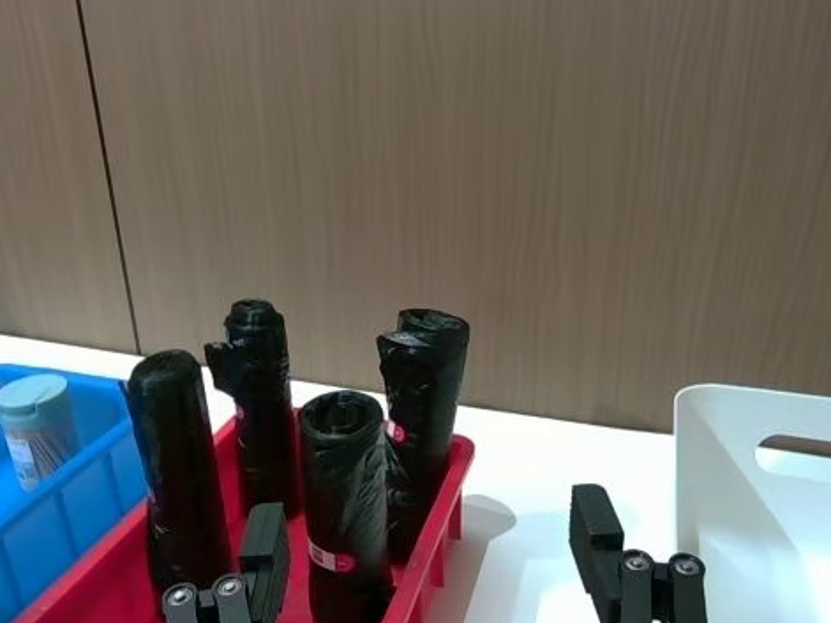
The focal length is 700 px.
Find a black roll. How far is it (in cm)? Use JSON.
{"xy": [339, 424], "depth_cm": 33.0}
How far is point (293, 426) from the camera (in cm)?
49.1
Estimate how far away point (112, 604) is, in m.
0.383
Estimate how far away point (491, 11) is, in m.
0.535
